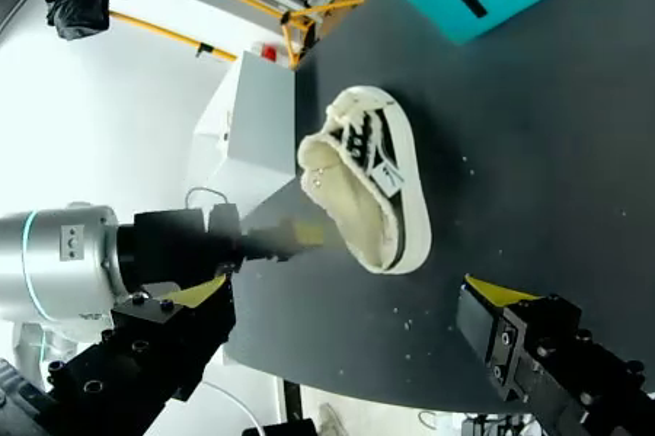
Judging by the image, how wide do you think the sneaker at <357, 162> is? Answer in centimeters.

Just about 12.6 centimeters.

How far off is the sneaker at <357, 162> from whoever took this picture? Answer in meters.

Depth: 0.304 meters.

